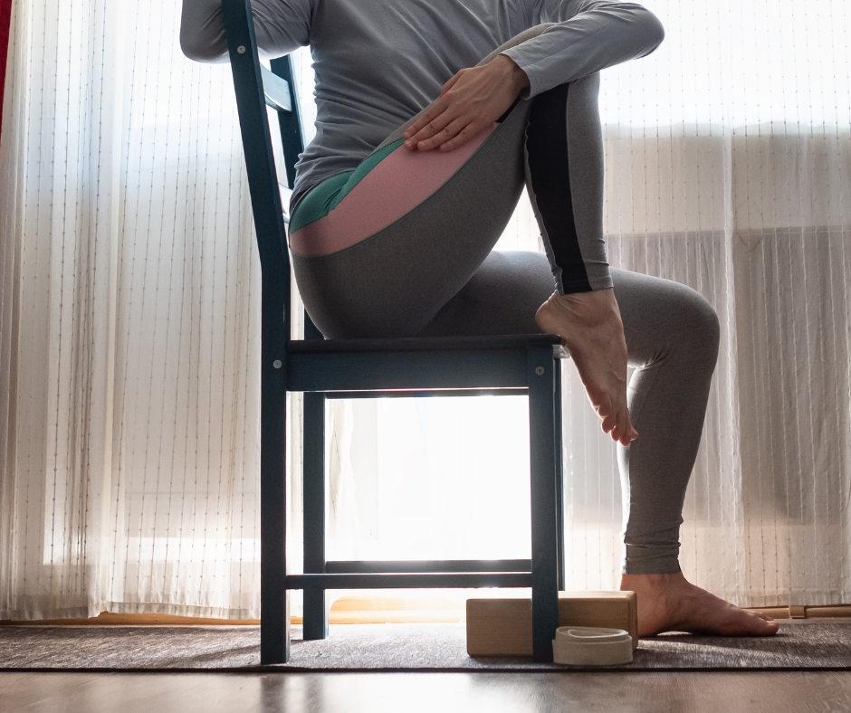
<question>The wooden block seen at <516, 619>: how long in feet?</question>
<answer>I make the wooden block seen at <516, 619> about 0.8 feet.</answer>
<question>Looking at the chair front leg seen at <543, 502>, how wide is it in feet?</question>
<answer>roughly 0.1 feet</answer>
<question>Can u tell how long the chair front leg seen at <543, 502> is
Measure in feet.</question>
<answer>It comes to about 1.4 feet.</answer>
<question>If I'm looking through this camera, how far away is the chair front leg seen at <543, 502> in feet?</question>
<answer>Maybe 5.9 feet.</answer>
